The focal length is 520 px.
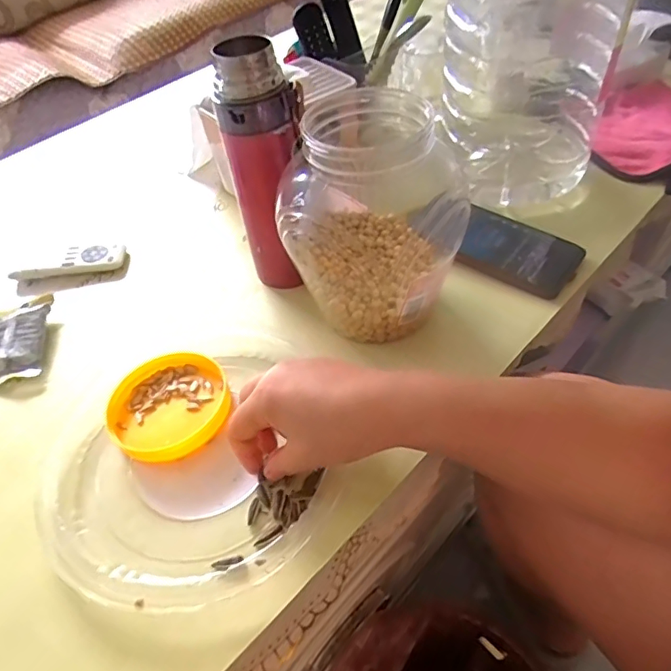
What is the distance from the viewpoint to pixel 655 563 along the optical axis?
0.36 m

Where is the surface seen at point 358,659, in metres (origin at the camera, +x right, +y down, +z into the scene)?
(0.023, 0.316, 0.506)

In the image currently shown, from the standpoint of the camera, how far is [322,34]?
0.68 meters

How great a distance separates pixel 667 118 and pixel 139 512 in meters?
0.71

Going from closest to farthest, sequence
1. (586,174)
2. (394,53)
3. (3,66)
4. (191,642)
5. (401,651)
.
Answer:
(191,642) → (401,651) → (586,174) → (394,53) → (3,66)

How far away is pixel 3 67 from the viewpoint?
1.20 meters

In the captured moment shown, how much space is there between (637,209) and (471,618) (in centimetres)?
46.7

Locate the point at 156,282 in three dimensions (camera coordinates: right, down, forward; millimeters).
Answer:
(-198, -59, 575)

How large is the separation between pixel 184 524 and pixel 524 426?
0.24 m

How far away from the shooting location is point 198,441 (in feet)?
1.35

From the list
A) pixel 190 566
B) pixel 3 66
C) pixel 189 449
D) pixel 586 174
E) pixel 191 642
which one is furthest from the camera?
pixel 3 66

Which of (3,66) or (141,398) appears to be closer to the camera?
(141,398)

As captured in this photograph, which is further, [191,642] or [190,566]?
[190,566]

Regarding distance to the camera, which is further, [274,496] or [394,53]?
[394,53]

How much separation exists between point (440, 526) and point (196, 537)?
360 mm

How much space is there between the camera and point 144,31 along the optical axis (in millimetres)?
1301

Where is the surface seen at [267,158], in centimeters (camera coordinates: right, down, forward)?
(-5.7, -14.9, 43.9)

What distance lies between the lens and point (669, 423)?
318mm

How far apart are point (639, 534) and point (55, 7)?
181.7cm

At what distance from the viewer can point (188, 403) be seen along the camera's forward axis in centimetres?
43.3

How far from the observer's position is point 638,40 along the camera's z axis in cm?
65.3

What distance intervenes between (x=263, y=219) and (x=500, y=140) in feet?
1.12

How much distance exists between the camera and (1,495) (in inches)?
16.44
